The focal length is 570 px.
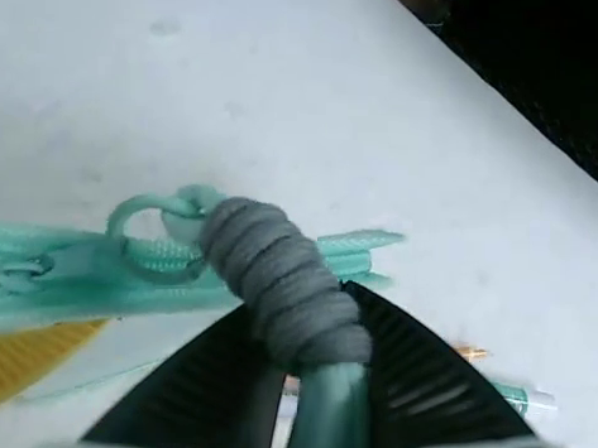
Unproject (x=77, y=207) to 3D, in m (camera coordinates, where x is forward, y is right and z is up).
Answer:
(0.375, -0.139, 0.011)

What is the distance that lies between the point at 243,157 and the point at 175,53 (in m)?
0.104

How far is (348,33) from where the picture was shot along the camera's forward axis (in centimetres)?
50.7

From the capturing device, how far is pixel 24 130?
1.285 ft

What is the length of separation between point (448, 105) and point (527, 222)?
0.126 m

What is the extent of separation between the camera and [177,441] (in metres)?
0.087

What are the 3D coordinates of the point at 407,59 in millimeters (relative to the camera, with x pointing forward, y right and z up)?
(510, 99, 150)

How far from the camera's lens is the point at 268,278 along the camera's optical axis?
11.5 cm

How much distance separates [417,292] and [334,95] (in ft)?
0.587

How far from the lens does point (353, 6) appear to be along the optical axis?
0.524 meters

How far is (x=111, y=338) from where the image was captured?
34.5cm

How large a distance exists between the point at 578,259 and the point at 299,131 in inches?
9.85

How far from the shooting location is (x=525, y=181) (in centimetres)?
47.7

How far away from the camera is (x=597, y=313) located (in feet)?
1.420

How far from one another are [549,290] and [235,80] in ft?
0.973

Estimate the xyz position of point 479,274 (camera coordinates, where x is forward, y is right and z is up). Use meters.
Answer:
(0.424, 0.137, -0.039)

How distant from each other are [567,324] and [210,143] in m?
0.301

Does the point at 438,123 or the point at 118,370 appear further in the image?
the point at 438,123

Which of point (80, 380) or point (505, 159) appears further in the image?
point (505, 159)

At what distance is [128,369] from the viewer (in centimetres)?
34.1

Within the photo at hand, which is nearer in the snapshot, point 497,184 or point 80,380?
point 80,380
